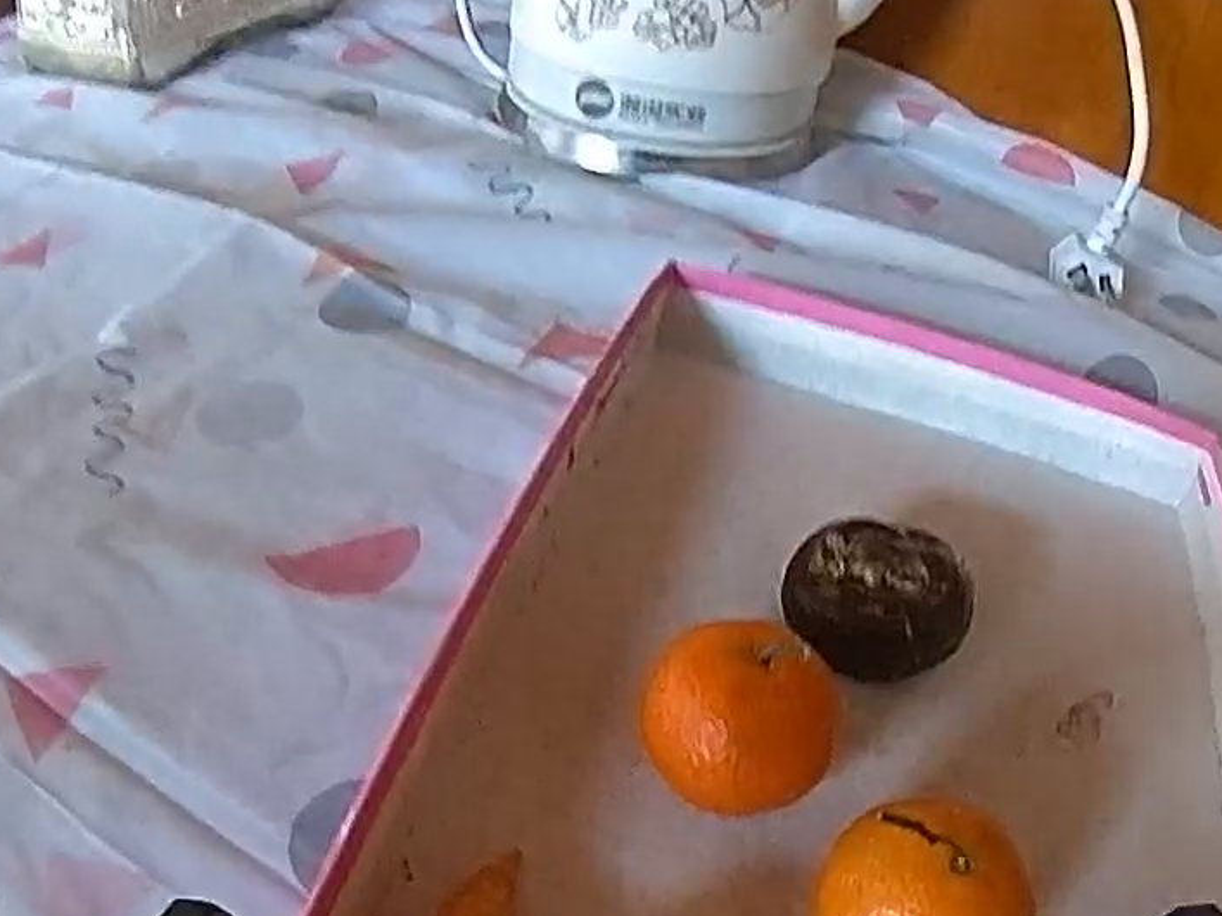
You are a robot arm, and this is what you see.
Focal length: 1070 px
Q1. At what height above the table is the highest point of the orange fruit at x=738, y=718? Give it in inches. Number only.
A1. 1.5

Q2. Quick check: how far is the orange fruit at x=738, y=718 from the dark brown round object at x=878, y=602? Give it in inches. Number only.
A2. 2.3

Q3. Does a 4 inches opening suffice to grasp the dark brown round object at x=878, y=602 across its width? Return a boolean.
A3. True

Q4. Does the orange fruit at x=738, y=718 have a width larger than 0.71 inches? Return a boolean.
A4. True

